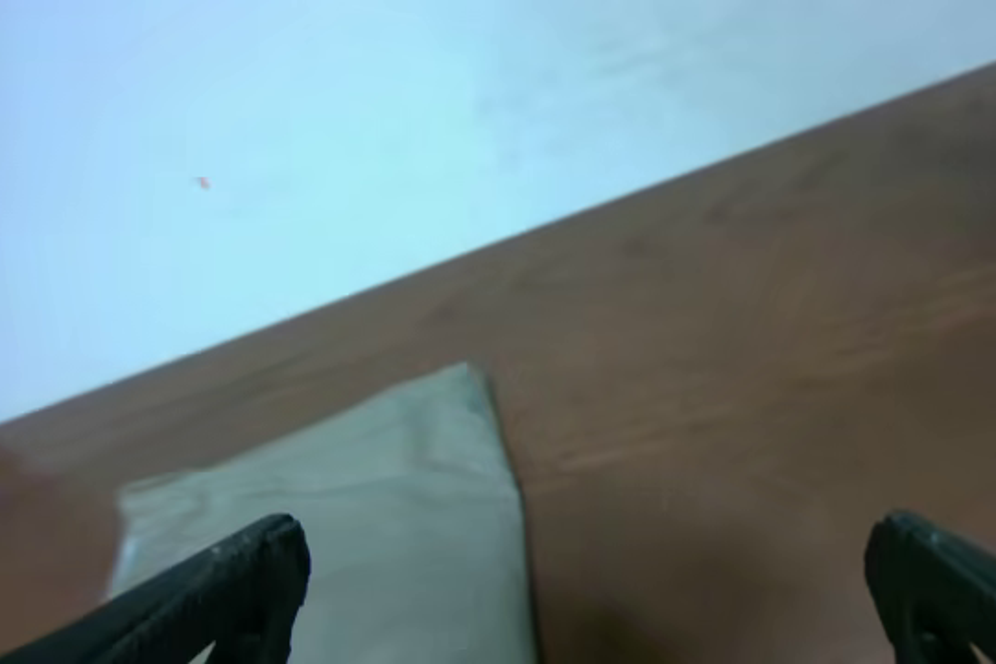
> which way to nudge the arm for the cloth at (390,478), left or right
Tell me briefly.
From the hand's current position, the cloth at (390,478) is to the left.
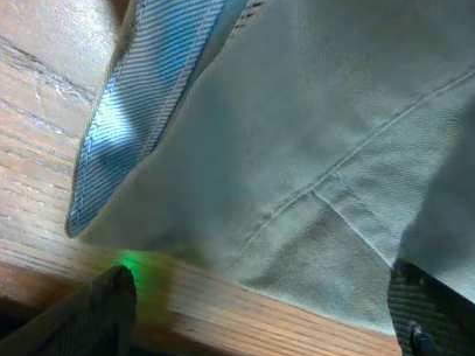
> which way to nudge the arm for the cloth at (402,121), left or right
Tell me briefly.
From the hand's current position, the cloth at (402,121) is to the right.
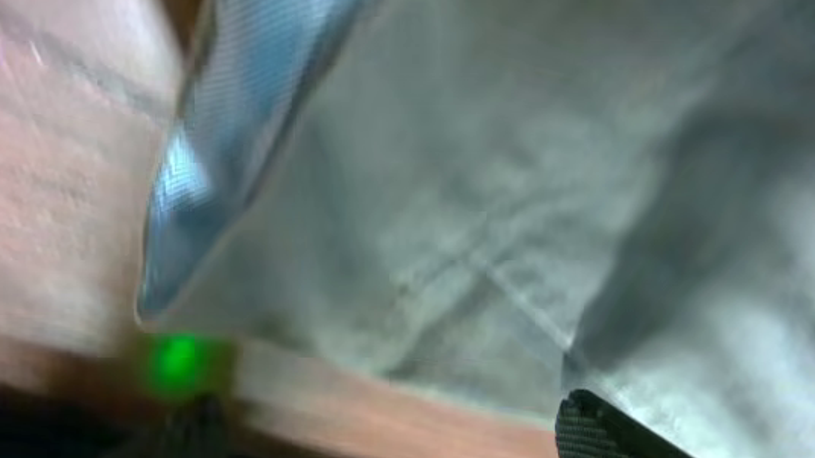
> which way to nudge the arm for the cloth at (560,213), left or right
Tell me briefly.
From the hand's current position, the cloth at (560,213) is to the right.
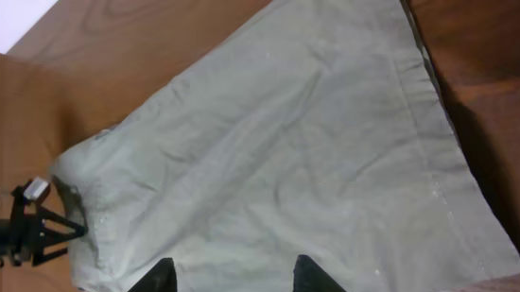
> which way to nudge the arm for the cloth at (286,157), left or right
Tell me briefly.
From the hand's current position, the cloth at (286,157) is to the right.
